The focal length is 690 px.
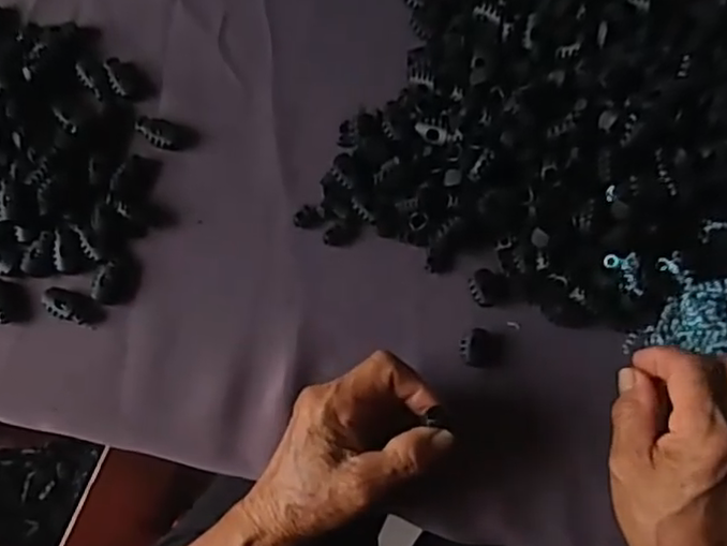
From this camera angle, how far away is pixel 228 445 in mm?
390

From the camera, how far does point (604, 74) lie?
42.8 cm

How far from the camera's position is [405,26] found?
0.475m

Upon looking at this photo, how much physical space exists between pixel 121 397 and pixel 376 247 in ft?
0.589

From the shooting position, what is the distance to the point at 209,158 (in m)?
0.441

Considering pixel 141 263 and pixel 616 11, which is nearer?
pixel 141 263

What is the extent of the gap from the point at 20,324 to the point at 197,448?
134 millimetres

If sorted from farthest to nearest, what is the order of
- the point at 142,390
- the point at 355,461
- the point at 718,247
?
the point at 718,247 → the point at 142,390 → the point at 355,461

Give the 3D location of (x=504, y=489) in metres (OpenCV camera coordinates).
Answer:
(0.081, 0.127, 0.400)

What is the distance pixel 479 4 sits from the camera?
472 mm

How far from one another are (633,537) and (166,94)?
0.375 meters

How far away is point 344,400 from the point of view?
339 millimetres

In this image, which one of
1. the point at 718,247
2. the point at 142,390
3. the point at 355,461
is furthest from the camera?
the point at 718,247

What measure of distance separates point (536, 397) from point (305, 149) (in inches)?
8.15

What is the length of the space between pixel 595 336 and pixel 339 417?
0.177m

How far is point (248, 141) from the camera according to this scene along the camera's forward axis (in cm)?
44.7

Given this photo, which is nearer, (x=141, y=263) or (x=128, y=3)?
(x=141, y=263)

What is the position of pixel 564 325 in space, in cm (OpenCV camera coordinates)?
(11.7, 3.4, 43.0)

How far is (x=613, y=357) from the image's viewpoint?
427 millimetres

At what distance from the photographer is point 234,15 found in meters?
0.471

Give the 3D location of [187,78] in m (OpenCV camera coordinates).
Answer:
(-0.115, -0.122, 0.454)

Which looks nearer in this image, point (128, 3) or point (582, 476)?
point (582, 476)

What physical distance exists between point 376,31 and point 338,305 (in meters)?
0.180
